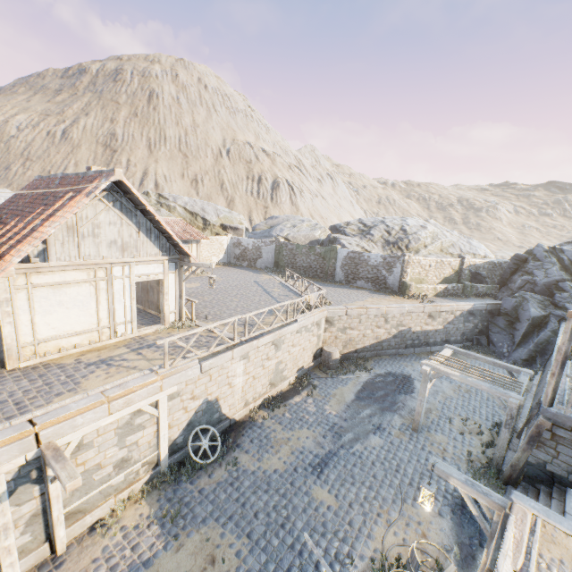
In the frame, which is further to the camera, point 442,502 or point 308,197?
point 308,197

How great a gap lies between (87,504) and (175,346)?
16.0ft

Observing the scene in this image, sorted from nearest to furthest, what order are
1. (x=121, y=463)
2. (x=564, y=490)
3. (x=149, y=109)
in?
(x=121, y=463) → (x=564, y=490) → (x=149, y=109)

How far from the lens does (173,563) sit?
269 inches

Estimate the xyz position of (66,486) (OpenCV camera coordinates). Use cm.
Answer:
(-415, 379, 541)

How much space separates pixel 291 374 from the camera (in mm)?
15000

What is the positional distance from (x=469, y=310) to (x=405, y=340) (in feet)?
19.0

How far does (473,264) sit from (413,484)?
2101 centimetres

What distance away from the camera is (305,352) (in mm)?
15766

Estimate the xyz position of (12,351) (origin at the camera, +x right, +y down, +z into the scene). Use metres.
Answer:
(-8.04, 1.93, 8.42)

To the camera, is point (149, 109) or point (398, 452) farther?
point (149, 109)

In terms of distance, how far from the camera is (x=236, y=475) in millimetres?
9281

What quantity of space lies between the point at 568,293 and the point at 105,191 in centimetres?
2694

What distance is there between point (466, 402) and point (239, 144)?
6804 centimetres

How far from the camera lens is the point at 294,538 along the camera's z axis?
7.57 metres

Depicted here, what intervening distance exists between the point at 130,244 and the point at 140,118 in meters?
65.7

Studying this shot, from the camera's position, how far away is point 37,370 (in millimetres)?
8516

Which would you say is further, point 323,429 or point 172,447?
point 323,429

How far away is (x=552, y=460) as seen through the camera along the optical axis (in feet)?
28.4

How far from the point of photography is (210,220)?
1254 inches

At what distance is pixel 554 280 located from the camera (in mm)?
19906

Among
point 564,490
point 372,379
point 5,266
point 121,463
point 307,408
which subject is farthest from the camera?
point 372,379

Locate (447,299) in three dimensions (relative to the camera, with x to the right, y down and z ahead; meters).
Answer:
(12.40, 1.06, 21.98)
